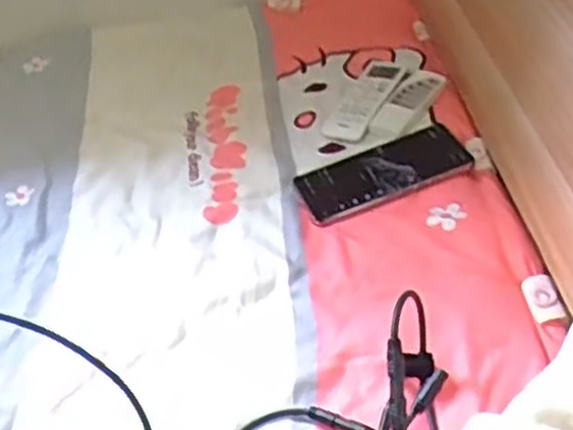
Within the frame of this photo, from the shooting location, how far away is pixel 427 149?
0.753 meters

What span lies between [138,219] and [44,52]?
385mm

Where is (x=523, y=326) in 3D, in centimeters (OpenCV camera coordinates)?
(18.2, 8.6, 58.7)

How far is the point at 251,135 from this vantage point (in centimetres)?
83.8

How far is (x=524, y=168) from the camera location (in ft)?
2.203

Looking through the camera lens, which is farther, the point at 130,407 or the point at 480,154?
the point at 480,154

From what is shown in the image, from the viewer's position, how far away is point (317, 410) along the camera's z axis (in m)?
0.545

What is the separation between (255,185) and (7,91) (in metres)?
0.421

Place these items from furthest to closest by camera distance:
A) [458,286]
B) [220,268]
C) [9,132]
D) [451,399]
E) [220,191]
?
[9,132] → [220,191] → [220,268] → [458,286] → [451,399]

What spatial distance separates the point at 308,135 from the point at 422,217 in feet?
0.596

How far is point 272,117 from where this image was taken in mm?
863

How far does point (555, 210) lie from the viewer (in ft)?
2.022

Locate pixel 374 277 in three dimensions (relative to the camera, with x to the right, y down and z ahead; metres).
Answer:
(0.075, 0.054, 0.651)

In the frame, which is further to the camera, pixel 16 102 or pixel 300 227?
pixel 16 102

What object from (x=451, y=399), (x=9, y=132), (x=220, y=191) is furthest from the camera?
(x=9, y=132)

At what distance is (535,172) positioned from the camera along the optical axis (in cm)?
65.4

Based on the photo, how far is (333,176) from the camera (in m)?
0.756

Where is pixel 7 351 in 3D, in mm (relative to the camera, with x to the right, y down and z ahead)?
(-240, 117, 640)

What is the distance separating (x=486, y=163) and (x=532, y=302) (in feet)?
0.579

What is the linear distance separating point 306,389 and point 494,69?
1.194 ft

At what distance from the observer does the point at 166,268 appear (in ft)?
2.380

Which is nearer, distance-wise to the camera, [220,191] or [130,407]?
[130,407]

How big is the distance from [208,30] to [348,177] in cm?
41.3
